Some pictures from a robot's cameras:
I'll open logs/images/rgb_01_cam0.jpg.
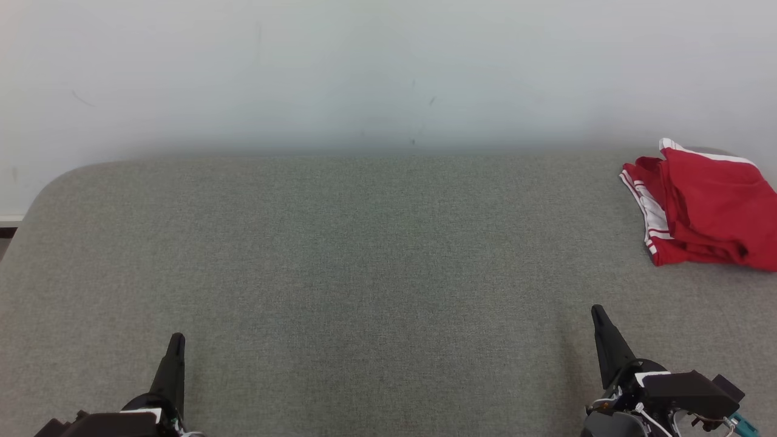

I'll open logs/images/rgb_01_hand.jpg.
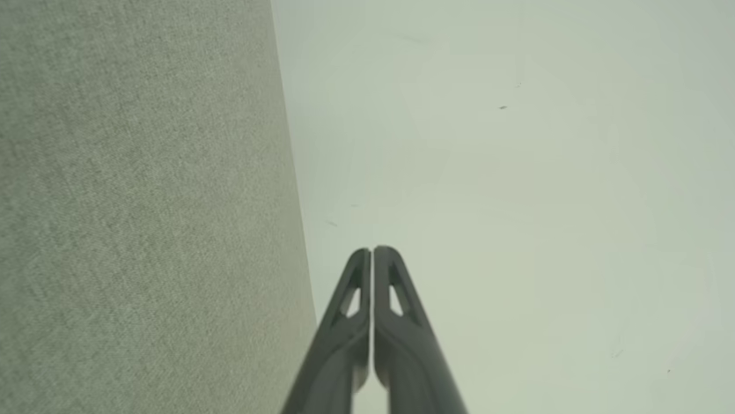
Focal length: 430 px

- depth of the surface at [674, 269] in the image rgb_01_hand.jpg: 463 millimeters
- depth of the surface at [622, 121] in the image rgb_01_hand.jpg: 420 millimeters
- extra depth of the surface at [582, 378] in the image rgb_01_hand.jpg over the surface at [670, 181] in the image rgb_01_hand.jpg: 118 millimeters
